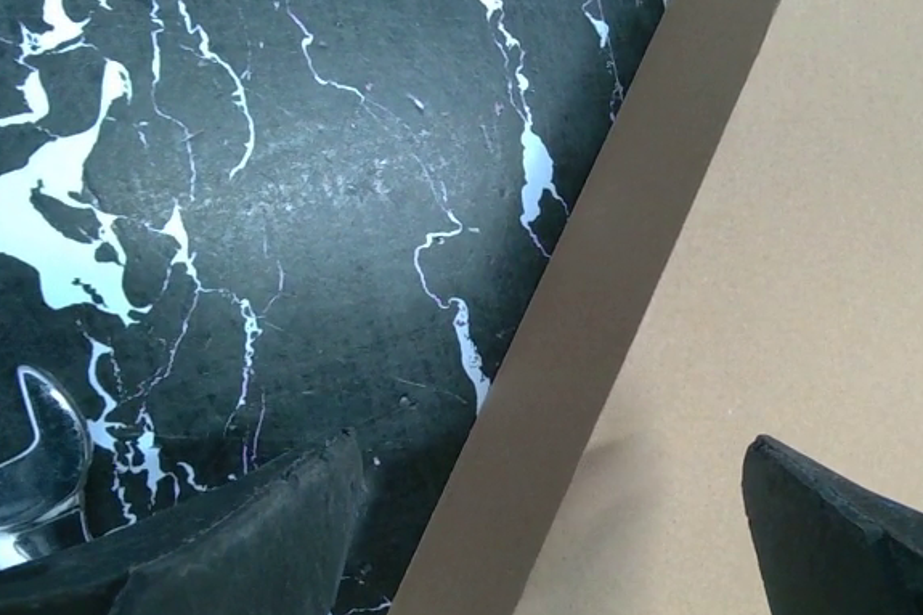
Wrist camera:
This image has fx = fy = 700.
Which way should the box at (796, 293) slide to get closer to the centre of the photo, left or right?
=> left
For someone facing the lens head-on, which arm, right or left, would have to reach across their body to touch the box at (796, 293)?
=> right
